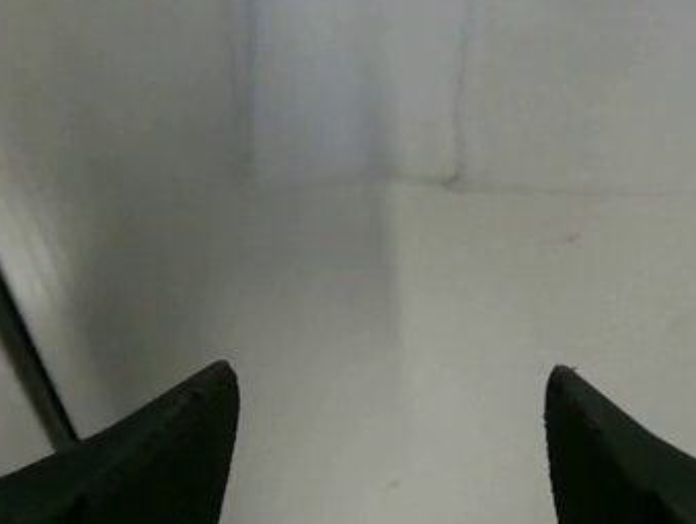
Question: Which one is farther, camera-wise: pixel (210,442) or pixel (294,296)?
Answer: pixel (294,296)

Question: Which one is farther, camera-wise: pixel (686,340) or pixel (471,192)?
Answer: pixel (686,340)

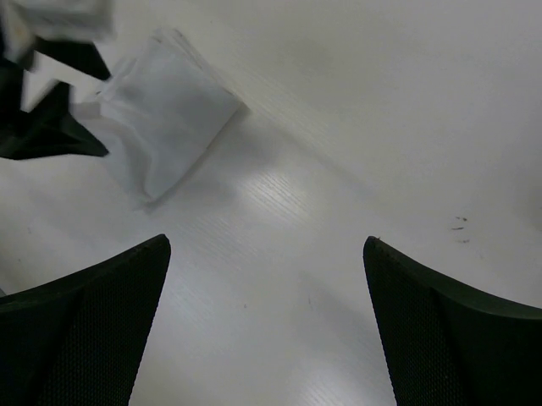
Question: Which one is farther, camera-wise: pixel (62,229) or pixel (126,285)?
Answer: pixel (62,229)

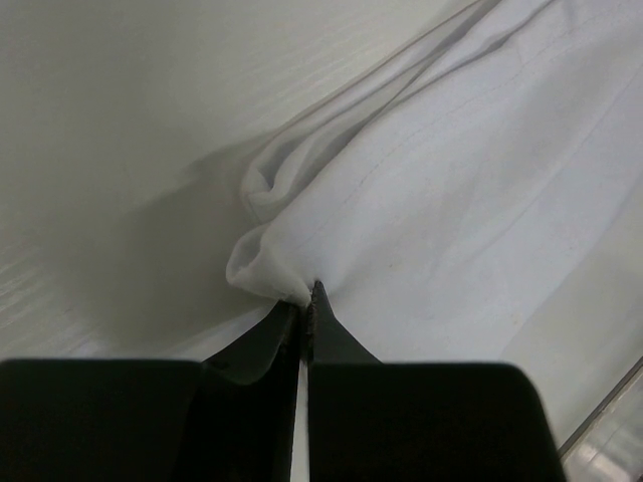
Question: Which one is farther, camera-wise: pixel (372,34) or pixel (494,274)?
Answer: pixel (494,274)

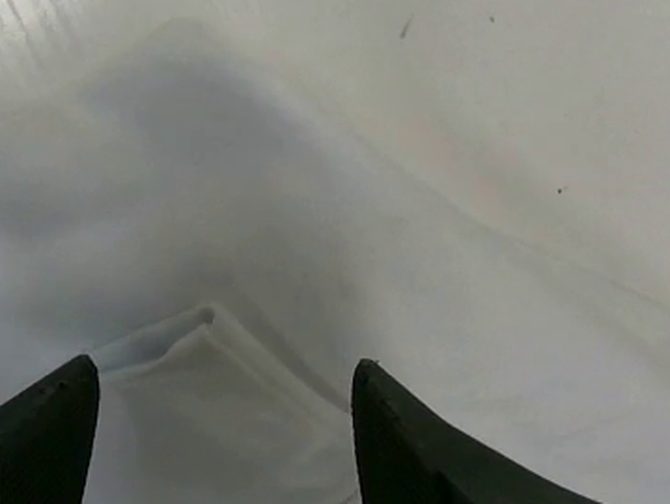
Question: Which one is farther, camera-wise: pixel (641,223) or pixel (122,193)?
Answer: pixel (641,223)

